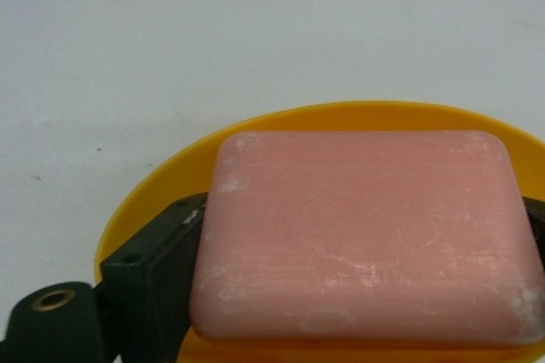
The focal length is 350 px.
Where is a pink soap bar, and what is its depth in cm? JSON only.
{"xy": [368, 243], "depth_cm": 7.0}
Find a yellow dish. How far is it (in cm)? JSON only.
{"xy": [542, 179], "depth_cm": 9.9}
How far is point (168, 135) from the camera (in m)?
0.156
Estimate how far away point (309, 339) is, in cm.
6.6
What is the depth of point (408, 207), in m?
0.074
